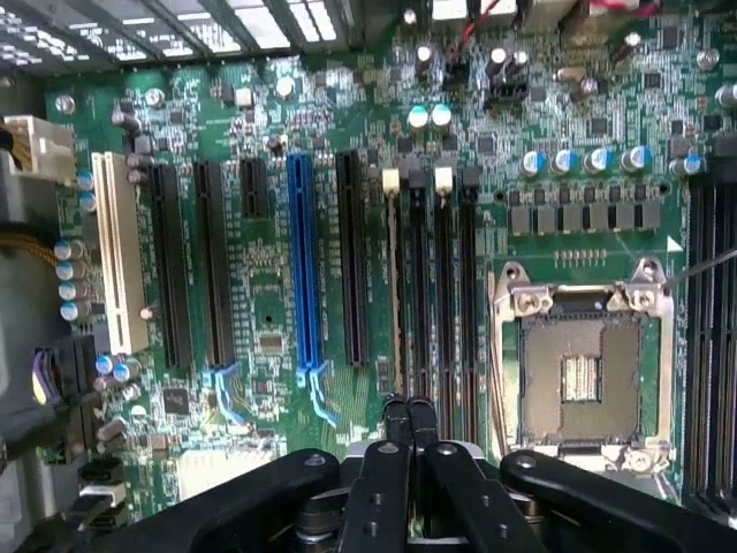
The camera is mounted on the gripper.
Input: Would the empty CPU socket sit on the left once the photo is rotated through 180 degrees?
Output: Yes.
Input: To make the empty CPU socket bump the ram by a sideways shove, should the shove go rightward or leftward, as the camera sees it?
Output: Leftward.
